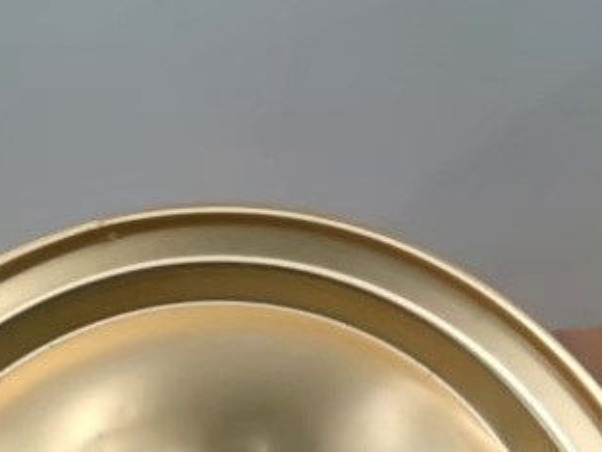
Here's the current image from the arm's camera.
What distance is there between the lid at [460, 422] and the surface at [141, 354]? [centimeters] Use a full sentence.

The surface at [141, 354] lies at a distance from the lid at [460, 422] of about 6.6 centimetres.

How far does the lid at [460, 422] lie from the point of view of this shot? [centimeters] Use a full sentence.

In this image, the depth of the lid at [460, 422] is roughly 14.6 centimetres.

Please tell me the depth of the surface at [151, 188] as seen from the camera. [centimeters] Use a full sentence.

The distance between the lens and the surface at [151, 188] is 48.3 centimetres.

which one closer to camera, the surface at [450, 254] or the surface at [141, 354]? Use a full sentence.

Comparing how far the surface at [450, 254] and the surface at [141, 354] are from the camera, the nearer is the surface at [141, 354].

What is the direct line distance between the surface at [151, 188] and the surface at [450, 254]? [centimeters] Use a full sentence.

The surface at [450, 254] lies at a distance from the surface at [151, 188] of about 21.3 centimetres.

